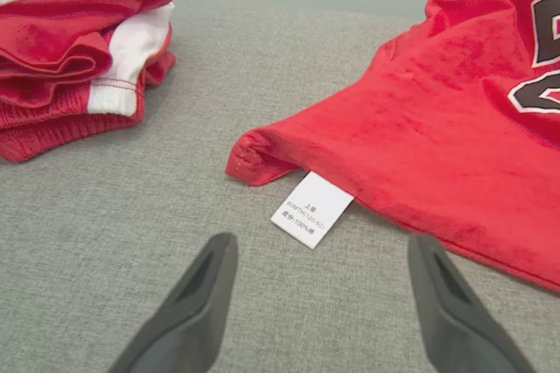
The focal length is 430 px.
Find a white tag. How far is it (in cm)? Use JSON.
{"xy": [311, 208], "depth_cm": 20.2}
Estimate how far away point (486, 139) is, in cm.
23.3
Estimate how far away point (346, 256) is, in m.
0.190
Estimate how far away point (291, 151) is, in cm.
21.0
